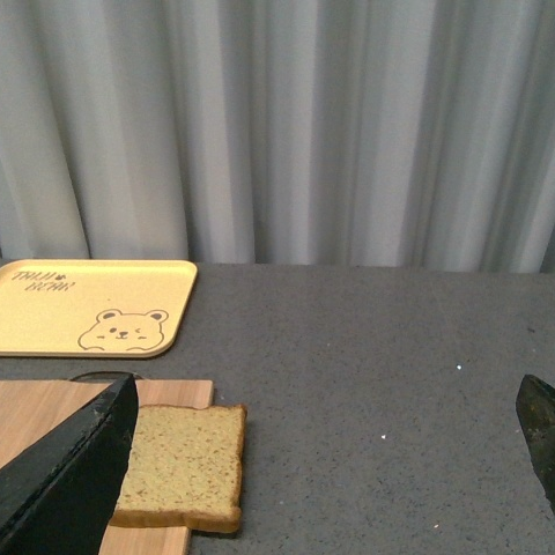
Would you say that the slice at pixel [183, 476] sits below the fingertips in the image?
Yes
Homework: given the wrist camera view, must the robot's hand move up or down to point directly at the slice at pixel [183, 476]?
down
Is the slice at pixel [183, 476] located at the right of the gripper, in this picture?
No
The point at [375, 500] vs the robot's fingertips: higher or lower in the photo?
Lower
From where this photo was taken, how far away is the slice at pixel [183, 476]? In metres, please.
0.378
